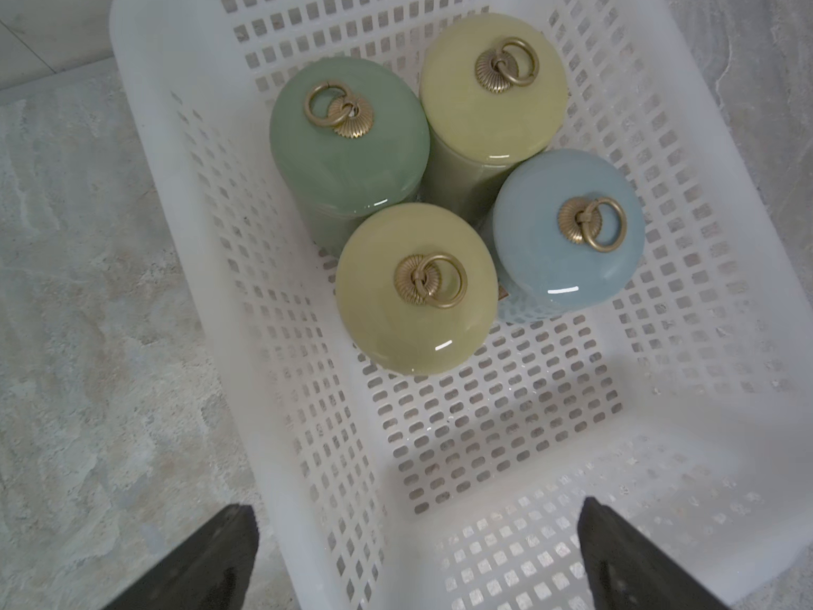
Q: In image pixels, stepping by dx = x of the blue canister located at [568, 230] minus x of the green canister located at [348, 142] moves you which way, right or left?
A: right
Q: If the blue canister located at [568, 230] started tipping sideways toward the green canister located at [348, 142], which side of the blue canister located at [568, 230], right or left as the camera sees it, would need a brace?
A: left
